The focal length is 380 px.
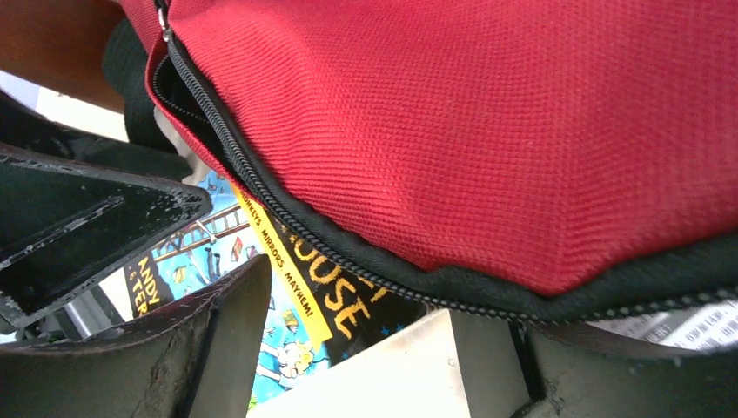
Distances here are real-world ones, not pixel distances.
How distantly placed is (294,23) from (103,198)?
11.3 cm

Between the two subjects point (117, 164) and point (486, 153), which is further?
point (117, 164)

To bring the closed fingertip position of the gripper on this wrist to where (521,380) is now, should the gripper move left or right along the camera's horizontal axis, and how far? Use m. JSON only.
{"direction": "right", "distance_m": 0.035}

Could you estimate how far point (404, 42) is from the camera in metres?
0.084

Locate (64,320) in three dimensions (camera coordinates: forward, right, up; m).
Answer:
(0.331, -0.271, -0.097)

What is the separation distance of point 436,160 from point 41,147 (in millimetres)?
242

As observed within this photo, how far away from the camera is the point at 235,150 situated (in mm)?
108

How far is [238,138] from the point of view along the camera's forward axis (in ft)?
0.355

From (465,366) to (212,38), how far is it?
5.28 inches

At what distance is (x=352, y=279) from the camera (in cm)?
15.3

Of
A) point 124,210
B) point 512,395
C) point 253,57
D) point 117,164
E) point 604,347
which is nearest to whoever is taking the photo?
point 604,347

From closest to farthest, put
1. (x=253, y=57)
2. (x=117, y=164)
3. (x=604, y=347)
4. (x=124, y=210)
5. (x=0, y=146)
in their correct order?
(x=604, y=347) → (x=253, y=57) → (x=0, y=146) → (x=124, y=210) → (x=117, y=164)

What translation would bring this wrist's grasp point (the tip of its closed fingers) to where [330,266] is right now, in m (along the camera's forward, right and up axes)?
(0.012, -0.013, -0.003)

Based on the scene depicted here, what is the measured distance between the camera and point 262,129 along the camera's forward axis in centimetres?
10.4

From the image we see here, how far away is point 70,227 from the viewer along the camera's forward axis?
0.149m

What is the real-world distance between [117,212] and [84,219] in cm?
1.2

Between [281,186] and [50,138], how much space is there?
0.650ft

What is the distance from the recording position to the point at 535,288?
0.061m

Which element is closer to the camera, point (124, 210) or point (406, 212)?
point (406, 212)

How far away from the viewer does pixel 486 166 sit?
0.066 m

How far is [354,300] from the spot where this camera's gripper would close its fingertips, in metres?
0.016

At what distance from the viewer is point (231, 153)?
4.34 inches

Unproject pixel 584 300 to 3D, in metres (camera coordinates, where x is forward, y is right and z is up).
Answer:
(0.056, 0.032, -0.013)

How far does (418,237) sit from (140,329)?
0.196ft

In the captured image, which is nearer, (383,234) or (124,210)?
(383,234)

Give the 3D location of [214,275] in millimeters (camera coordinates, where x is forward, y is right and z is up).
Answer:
(203, -84, -35)

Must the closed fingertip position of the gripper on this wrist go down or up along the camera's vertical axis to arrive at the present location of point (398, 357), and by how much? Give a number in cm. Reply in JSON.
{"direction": "down", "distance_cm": 4.2}
